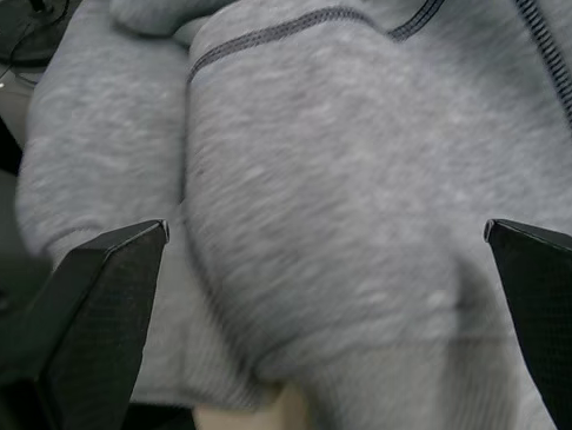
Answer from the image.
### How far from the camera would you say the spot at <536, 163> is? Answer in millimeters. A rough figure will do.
132 millimeters

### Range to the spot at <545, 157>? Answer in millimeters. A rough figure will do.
132 millimeters

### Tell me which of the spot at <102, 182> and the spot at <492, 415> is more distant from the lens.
The spot at <102, 182>

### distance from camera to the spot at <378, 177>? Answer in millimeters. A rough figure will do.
113 millimeters

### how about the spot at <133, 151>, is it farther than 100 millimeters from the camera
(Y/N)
Y

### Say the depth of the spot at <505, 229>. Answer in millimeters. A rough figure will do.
96 millimeters

